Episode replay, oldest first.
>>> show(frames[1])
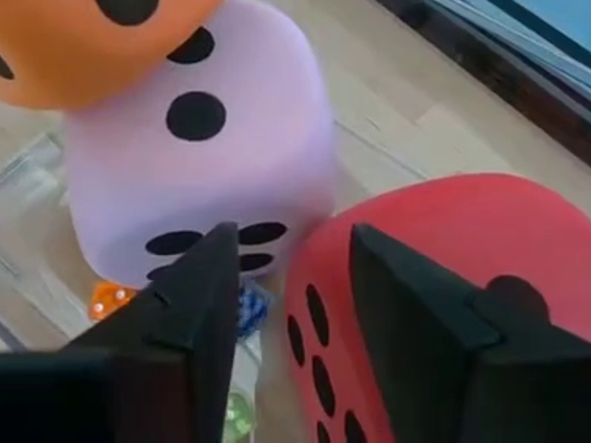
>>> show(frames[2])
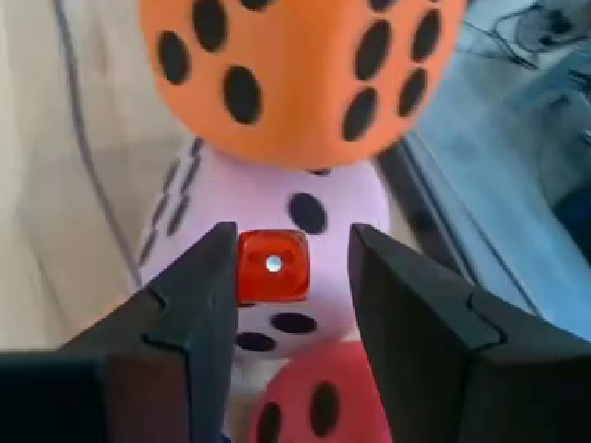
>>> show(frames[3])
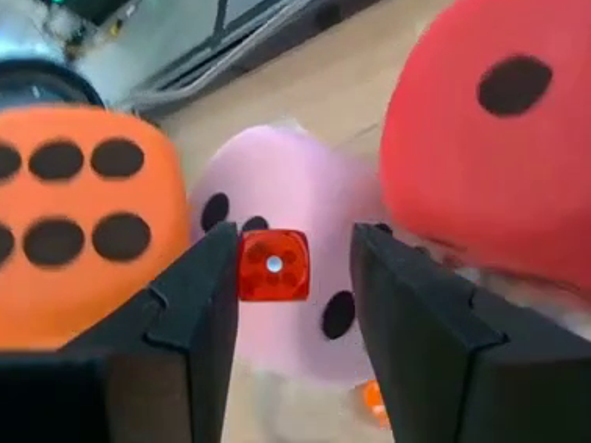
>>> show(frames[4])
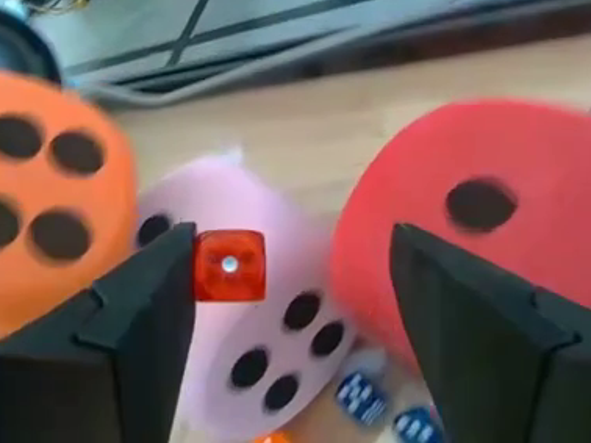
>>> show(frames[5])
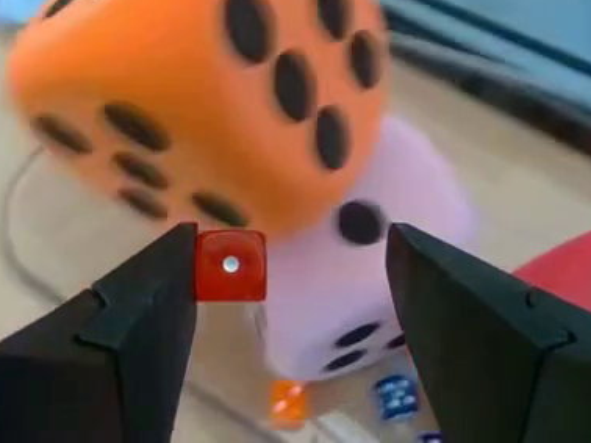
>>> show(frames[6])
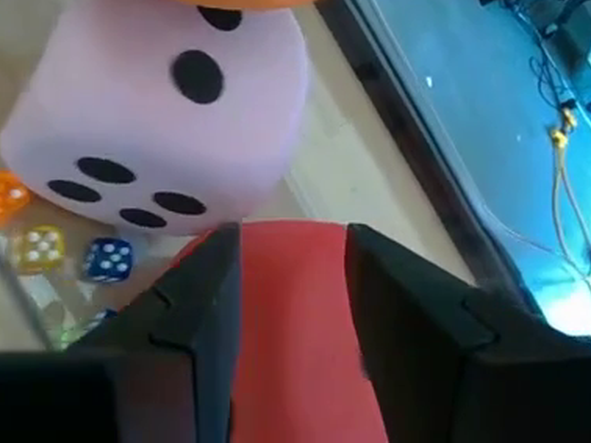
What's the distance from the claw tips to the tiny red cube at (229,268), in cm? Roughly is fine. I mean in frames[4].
2 cm.
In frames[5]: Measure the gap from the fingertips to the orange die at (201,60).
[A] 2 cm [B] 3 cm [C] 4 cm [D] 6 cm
[C]
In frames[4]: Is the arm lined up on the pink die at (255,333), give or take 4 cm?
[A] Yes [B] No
[B]
